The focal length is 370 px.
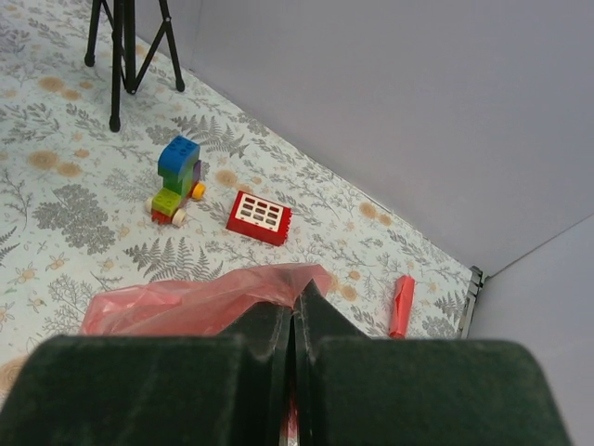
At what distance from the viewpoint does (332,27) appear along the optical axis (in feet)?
2.016

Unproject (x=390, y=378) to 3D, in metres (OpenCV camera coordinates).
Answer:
(0.008, 0.013, 0.032)

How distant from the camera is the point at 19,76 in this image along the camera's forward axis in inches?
25.18

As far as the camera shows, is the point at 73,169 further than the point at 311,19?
No

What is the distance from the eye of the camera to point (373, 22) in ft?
1.910

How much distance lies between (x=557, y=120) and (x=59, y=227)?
29.59 inches

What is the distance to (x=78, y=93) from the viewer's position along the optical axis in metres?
0.663

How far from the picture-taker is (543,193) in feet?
2.022

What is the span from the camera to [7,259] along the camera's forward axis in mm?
473

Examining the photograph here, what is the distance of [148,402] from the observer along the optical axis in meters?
0.031

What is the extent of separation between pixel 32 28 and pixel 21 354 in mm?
648

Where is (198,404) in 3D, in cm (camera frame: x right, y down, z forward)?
(-0.8, 1.5, 3.0)

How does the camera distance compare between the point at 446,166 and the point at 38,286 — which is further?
the point at 446,166

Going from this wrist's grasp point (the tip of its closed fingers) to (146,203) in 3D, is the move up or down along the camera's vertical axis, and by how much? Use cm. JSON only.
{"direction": "up", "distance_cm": 5.7}

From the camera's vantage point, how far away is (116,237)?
0.539 metres

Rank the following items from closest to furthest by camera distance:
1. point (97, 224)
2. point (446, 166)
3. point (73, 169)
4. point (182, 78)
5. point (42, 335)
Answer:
point (42, 335), point (97, 224), point (73, 169), point (446, 166), point (182, 78)

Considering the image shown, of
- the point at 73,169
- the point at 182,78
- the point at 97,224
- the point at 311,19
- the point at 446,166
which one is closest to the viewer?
the point at 97,224

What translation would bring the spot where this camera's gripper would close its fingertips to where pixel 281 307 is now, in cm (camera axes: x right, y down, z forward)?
(-0.3, 0.3, -4.9)

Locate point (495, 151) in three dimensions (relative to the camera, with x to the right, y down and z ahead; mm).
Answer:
(335, -127, 613)

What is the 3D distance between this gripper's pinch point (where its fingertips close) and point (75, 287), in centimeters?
44.9

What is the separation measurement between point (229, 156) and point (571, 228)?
0.628 metres

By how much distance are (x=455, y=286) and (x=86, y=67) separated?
84.1 centimetres

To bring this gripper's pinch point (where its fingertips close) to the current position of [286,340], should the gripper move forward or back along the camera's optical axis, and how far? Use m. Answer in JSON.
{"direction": "back", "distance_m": 0.071}

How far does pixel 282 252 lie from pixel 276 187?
143 mm

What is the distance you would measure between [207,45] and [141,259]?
47.7cm

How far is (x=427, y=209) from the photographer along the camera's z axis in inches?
29.21

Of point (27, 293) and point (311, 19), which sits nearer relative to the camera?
point (27, 293)
